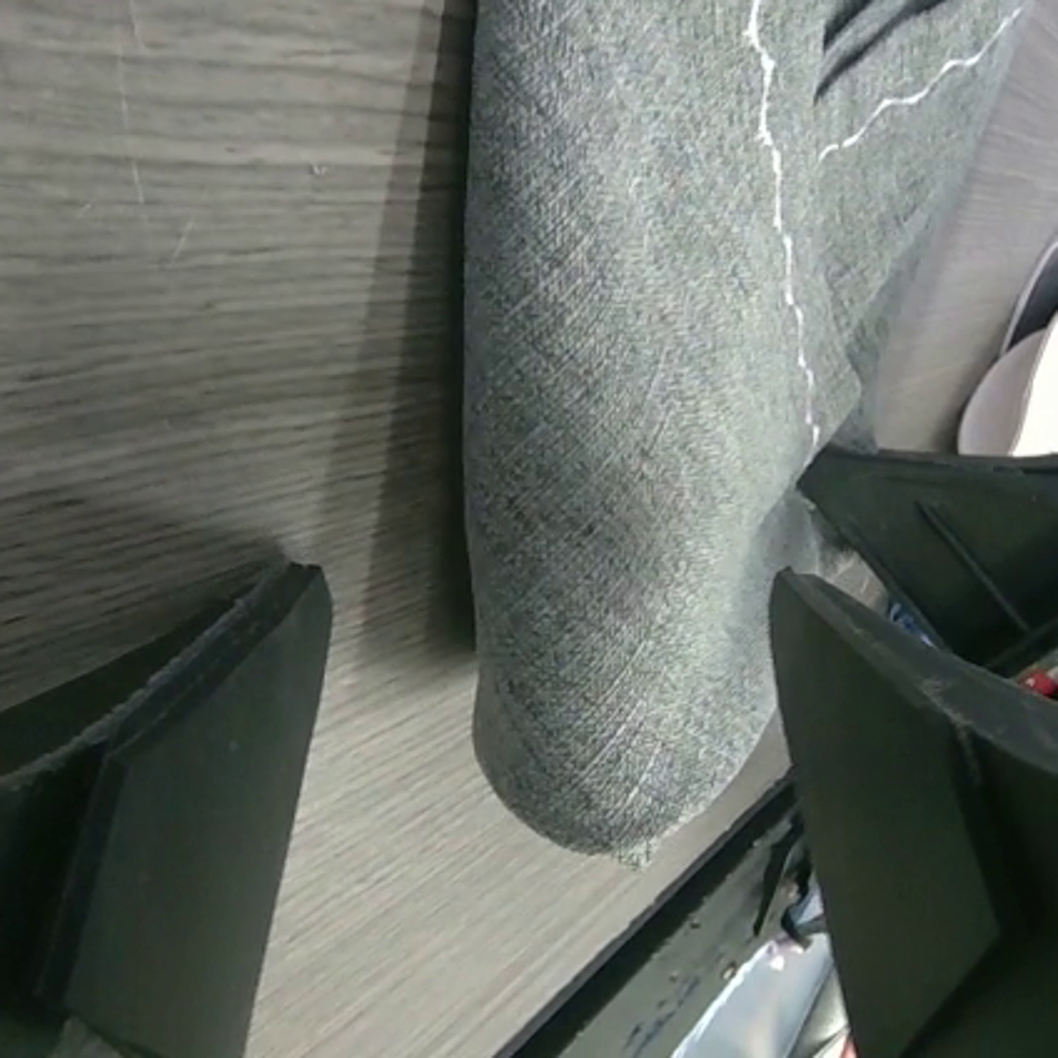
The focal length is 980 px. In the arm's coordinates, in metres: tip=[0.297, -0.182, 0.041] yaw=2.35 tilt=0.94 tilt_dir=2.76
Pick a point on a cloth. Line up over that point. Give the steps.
Cloth: pixel (739, 63)
Going straight down, the gripper lands at: (397, 516)
Error right in the image ~ 0.077 m
Error up in the image ~ 0.064 m
Image right, in the arm's axes = (cos(yaw), sin(yaw)) = (cos(2.35), sin(2.35)) = (-0.703, 0.711)
Image up, in the arm's axes = (-sin(yaw), cos(yaw)) = (-0.711, -0.703)
Move = error right * image right + error up * image up = 0.077 * (-0.703, 0.711) + 0.064 * (-0.711, -0.703) = (-0.100, 0.010) m
Goal = tip + move = (0.297, -0.182) + (-0.100, 0.010) = (0.197, -0.172) m
Length of the move = sqrt((-0.100)**2 + 0.010**2) = 0.100 m
Lined up before the move (within 0.02 m)? 0.100 >= 0.02, so no
